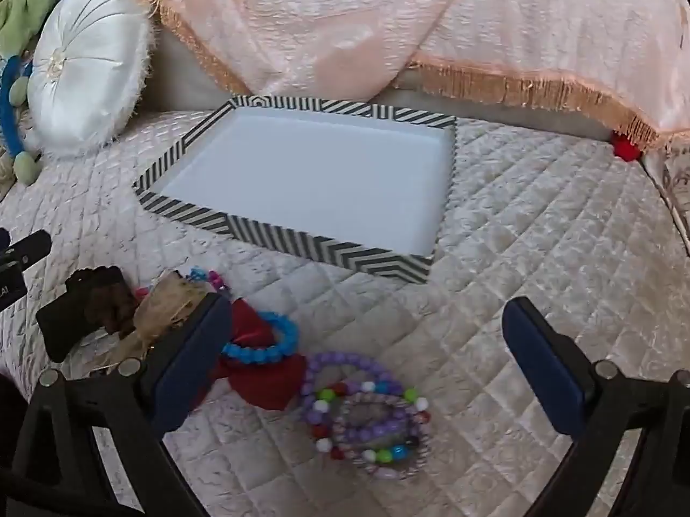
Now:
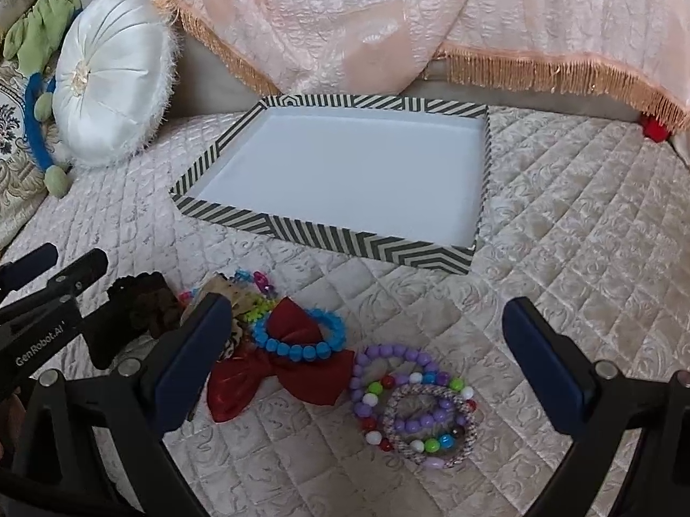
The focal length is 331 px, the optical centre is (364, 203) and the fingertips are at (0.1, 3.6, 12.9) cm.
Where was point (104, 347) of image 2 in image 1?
[60, 340]
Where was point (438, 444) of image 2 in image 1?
[391, 455]
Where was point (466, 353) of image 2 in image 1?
[421, 364]
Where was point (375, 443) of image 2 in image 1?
[325, 451]
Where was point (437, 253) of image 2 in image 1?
[394, 261]
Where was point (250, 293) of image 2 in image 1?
[204, 292]
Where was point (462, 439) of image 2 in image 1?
[416, 450]
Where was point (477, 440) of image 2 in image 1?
[431, 452]
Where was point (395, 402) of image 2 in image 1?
[346, 411]
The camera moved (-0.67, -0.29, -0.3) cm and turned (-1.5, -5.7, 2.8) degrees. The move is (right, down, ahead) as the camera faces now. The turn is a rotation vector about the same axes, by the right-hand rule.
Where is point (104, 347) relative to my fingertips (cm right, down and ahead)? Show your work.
Match in image 1: (60, 340)
Lens distortion: too large to triangulate
Depth by eye ≈ 19.9 cm
Right of the camera ≈ -22.5 cm
Down from the camera ≈ 12.5 cm
From the fingertips = (right, down, depth) - fingertips = (-22.5, 12.5, 19.9) - (0.1, 3.6, 12.9) = (-22.6, 8.9, 7.0) cm
Between the fingers? no
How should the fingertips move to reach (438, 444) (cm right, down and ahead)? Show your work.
Match in image 1: (391, 455)
Lens distortion: too large to triangulate
Depth by eye ≈ 15.6 cm
Right of the camera ≈ 4.4 cm
Down from the camera ≈ 14.5 cm
From the fingertips = (right, down, depth) - fingertips = (4.4, 14.5, 15.6) - (0.1, 3.6, 12.9) = (4.3, 10.9, 2.7) cm
Between the fingers? no
